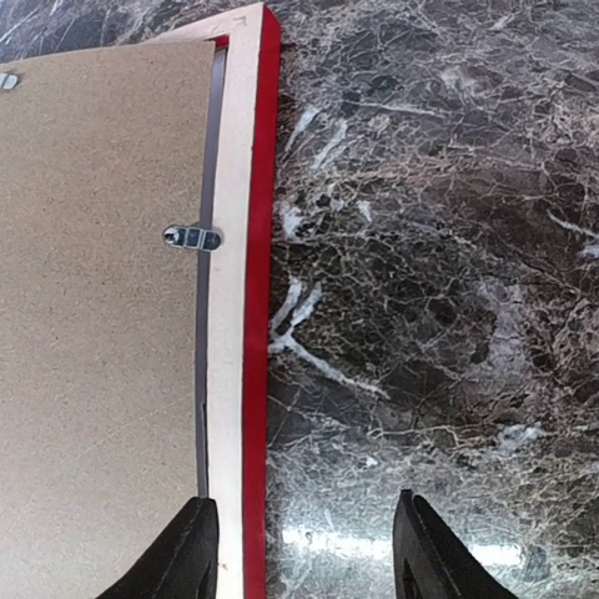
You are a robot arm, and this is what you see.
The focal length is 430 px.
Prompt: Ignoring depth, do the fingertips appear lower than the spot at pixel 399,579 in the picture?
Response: No.

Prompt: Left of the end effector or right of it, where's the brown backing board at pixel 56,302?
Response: My answer: left.

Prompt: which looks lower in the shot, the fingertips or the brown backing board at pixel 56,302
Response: The fingertips are lower in the shot.

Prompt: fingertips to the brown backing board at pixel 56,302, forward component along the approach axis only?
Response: Roughly 7 centimetres.

